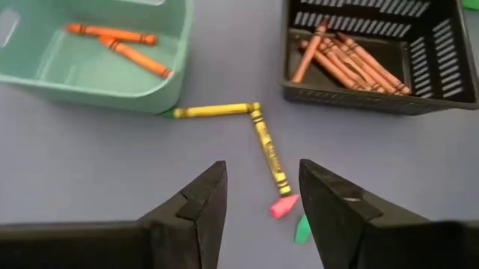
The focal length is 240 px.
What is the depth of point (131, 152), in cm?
21.2
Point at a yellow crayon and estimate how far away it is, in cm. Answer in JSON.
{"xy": [235, 108], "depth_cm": 22.1}
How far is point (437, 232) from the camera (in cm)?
4.0
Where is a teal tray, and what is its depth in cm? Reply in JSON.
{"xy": [57, 63], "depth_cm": 23.3}
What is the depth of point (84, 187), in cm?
20.2
